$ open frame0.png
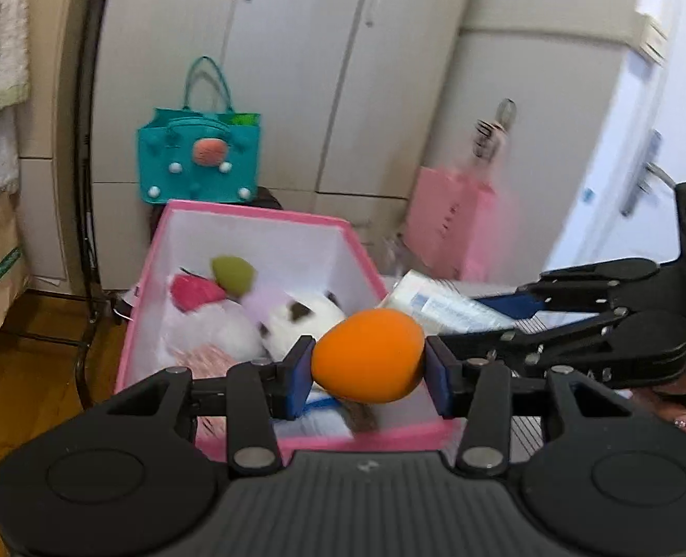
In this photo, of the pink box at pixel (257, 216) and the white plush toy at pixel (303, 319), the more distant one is the pink box.
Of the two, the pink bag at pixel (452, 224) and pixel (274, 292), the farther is the pink bag at pixel (452, 224).
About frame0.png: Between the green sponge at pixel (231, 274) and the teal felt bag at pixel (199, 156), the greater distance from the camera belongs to the teal felt bag.
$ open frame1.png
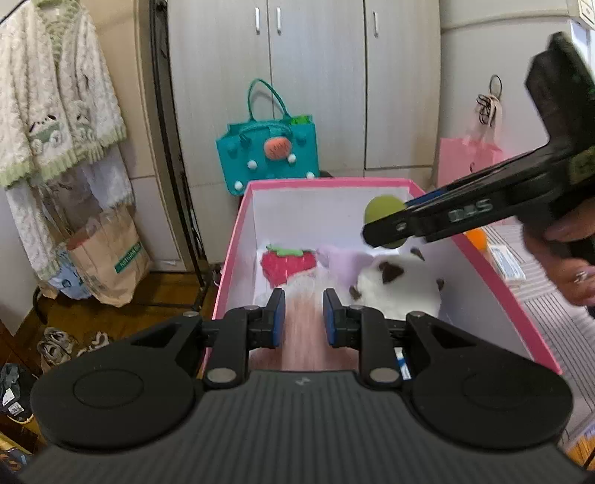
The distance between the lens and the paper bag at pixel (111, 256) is 88.3cm.
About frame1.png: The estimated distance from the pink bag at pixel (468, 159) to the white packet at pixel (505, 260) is 61.6cm.
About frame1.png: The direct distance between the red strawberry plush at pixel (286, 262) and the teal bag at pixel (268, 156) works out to 54.5cm.
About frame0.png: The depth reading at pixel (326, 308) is 33.8cm.
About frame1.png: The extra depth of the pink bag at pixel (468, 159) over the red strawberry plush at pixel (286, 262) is 49.0cm.
